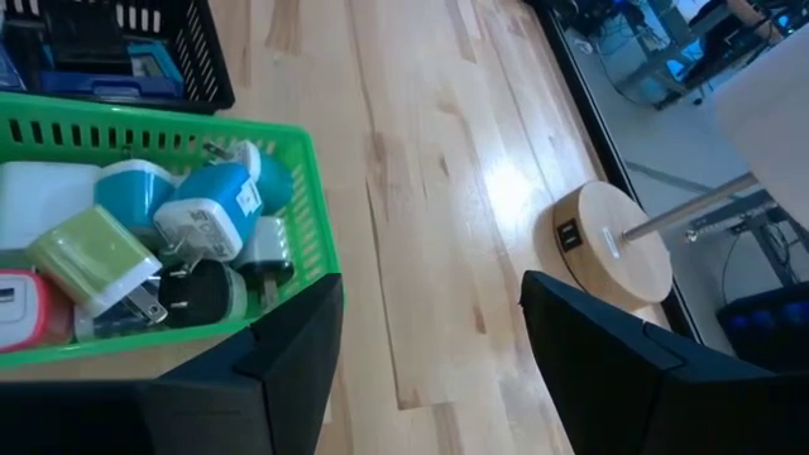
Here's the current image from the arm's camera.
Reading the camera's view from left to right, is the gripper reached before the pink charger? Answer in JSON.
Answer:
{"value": "no"}
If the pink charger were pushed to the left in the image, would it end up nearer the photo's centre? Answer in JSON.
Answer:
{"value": "no"}
